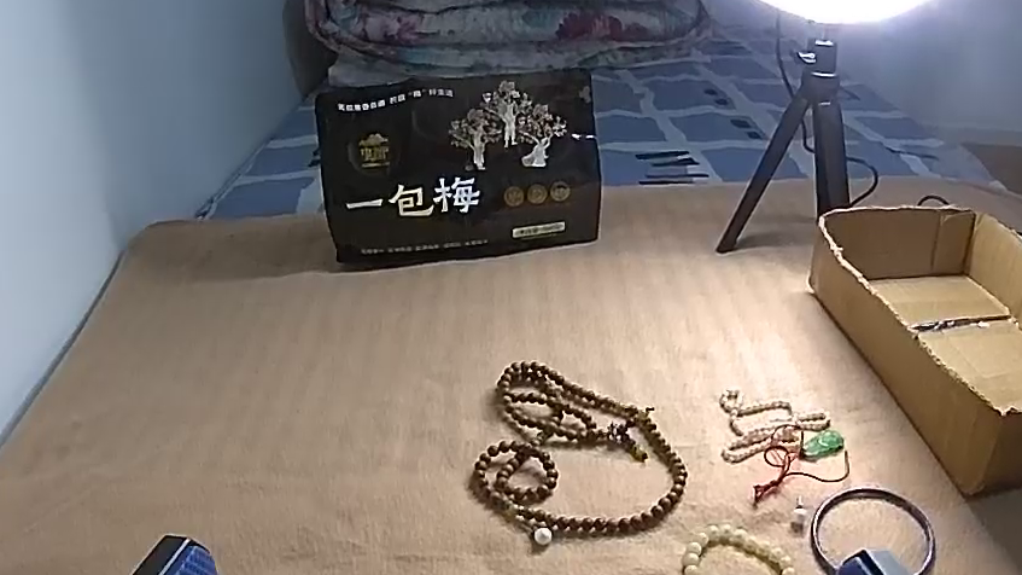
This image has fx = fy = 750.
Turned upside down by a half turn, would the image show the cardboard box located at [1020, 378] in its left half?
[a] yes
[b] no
a
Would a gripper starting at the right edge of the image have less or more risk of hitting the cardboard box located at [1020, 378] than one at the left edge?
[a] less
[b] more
b
